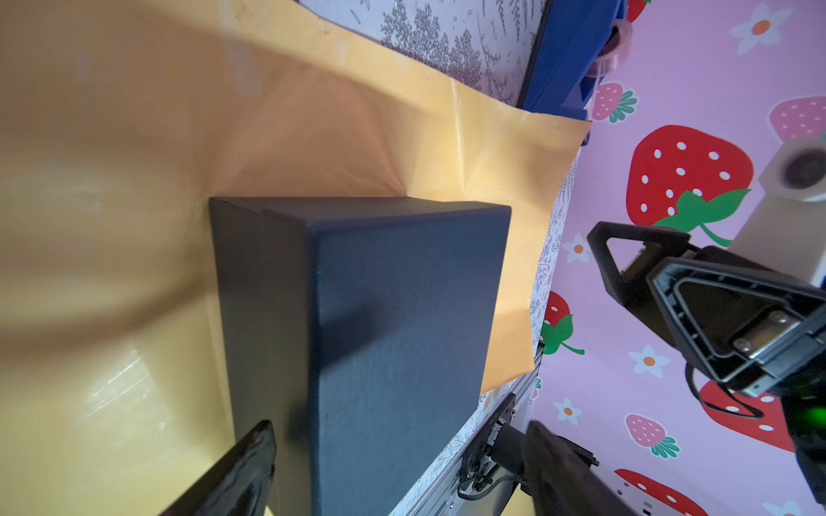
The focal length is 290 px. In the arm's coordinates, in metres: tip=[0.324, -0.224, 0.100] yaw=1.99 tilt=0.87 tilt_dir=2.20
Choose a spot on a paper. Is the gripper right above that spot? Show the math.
Paper: at (164, 104)
Where the gripper would land: (367, 415)
Offset right in the image: about -0.024 m
Offset up in the image: about 0.099 m
Image right, in the arm's axes = (cos(yaw), sin(yaw)) = (cos(1.99), sin(1.99)) = (-0.407, 0.913)
Image up, in the arm's axes = (-sin(yaw), cos(yaw)) = (-0.913, -0.407)
Move = offset right * image right + offset up * image up = -0.024 * (-0.407, 0.913) + 0.099 * (-0.913, -0.407) = (-0.081, -0.062) m
Goal = tip + move = (0.324, -0.224) + (-0.081, -0.062) = (0.243, -0.286) m
Distance to move = sqrt((-0.081)^2 + (-0.062)^2) = 0.102 m
Lined up (within 0.02 m)? 0.102 >= 0.02, so no
